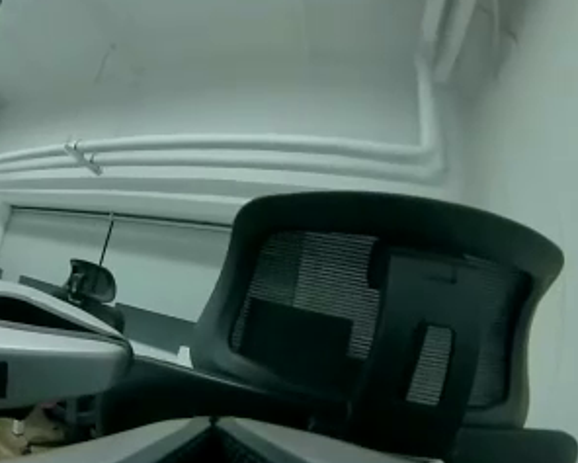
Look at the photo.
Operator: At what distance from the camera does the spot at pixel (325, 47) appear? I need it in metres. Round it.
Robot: 2.3m.
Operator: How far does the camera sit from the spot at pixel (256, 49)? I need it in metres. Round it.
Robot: 2.3m.
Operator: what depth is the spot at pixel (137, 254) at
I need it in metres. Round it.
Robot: 2.3m.
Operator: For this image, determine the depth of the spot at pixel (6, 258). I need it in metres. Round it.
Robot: 2.4m.
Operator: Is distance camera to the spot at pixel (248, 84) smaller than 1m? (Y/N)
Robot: N.
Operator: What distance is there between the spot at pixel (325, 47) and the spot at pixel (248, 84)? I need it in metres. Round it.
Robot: 0.7m.
